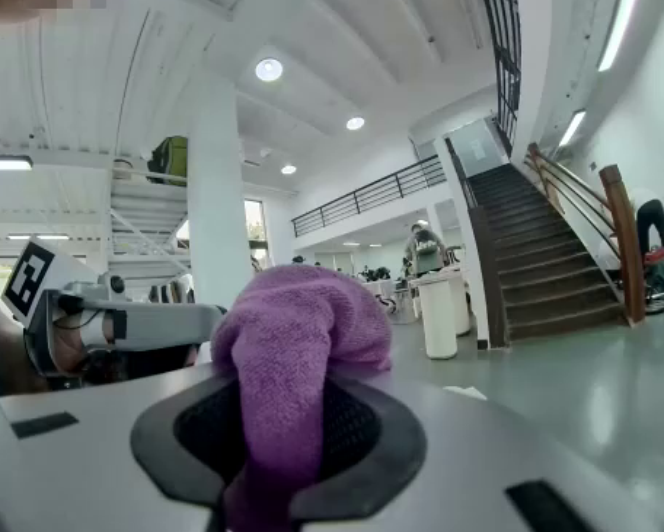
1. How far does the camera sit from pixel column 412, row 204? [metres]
6.155 m
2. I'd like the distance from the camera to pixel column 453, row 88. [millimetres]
4867 mm
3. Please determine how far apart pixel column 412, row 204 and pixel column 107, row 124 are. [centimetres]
666.6 cm
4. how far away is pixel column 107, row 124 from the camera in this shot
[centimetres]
114.5 cm
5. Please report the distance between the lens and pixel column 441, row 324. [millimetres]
1967 mm
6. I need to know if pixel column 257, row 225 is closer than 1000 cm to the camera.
yes
